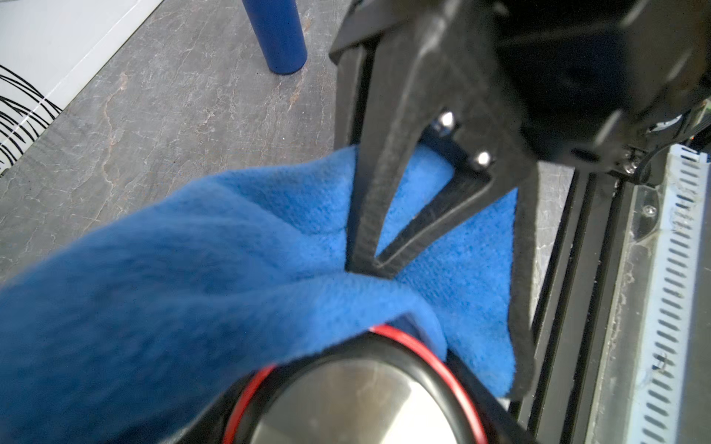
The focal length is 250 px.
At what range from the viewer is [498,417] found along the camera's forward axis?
0.209 ft

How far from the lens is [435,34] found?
0.056 m

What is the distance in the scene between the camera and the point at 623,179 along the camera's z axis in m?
0.298

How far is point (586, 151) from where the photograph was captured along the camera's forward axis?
6.8cm

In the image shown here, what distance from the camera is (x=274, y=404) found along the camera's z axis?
2.38 inches

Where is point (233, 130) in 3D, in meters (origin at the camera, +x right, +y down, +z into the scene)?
(-0.172, -0.127, 0.356)

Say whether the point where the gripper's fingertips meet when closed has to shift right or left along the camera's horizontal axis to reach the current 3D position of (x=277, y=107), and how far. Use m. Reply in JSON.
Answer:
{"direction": "left", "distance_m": 0.111}

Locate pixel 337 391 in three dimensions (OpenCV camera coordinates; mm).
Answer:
(-4, 38, 60)

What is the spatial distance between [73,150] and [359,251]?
0.509m

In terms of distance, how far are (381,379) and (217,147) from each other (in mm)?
375

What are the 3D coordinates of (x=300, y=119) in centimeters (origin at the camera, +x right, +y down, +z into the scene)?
(-7.6, -14.0, 35.5)

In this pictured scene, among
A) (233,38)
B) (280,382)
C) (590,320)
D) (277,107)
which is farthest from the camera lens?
(233,38)

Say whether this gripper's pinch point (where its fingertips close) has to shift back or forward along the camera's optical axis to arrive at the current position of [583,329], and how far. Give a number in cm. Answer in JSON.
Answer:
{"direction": "forward", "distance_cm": 16.4}

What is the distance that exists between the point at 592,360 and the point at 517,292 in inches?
10.21

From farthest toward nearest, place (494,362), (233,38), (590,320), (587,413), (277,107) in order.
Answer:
(233,38)
(277,107)
(590,320)
(587,413)
(494,362)

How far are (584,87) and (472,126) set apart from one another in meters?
0.025

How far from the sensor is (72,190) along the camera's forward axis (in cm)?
34.3

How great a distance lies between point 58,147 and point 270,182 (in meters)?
0.506

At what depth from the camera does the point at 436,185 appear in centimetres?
9.4

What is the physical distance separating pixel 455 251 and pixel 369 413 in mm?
61

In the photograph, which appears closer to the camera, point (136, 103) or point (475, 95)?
point (475, 95)

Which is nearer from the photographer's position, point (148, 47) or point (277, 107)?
point (277, 107)

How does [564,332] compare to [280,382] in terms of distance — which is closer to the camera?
[280,382]

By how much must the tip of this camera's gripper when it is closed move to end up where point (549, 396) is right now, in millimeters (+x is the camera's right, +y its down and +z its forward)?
(193, 108, 148)

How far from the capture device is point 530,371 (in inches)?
3.69

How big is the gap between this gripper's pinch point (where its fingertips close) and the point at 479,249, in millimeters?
64

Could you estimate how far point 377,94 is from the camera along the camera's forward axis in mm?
70
